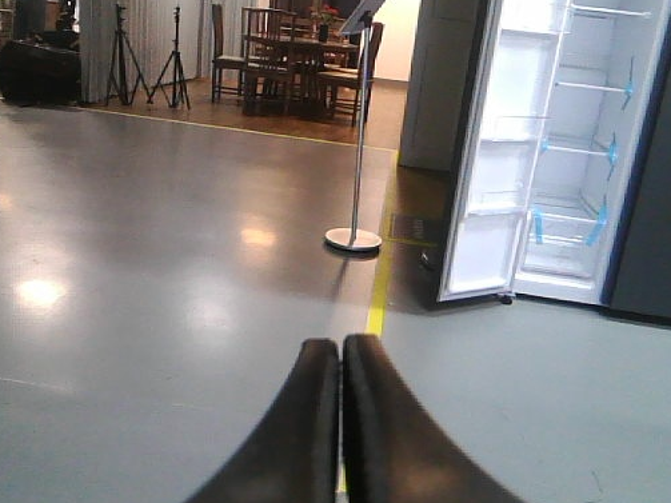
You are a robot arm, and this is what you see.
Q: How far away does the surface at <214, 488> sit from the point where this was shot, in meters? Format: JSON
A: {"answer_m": 0.072}
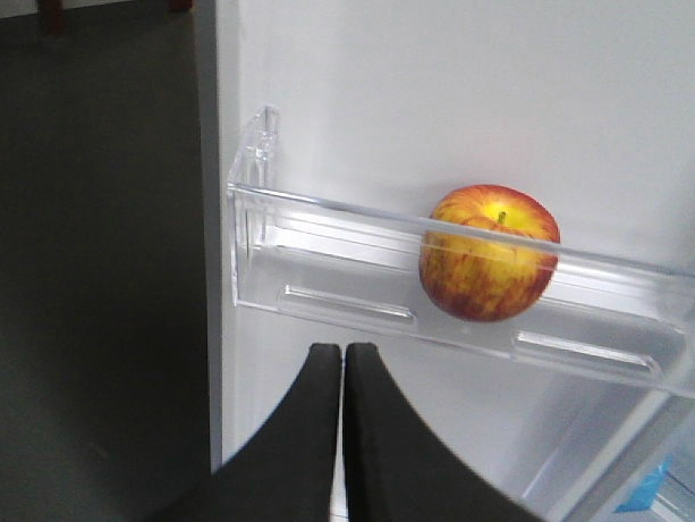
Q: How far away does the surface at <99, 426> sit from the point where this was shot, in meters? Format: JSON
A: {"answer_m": 1.390}
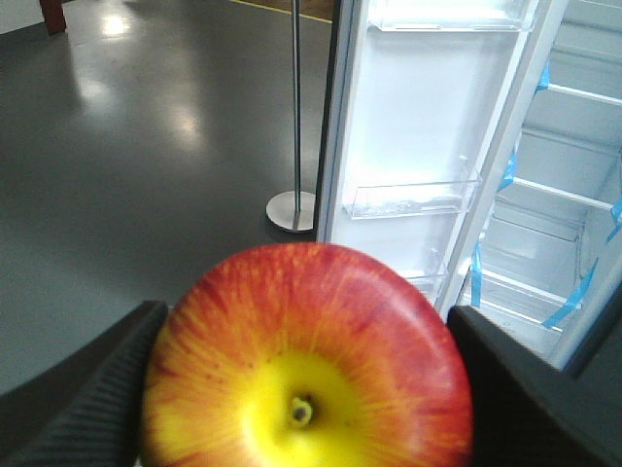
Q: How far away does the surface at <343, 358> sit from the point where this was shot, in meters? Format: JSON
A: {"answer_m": 0.089}
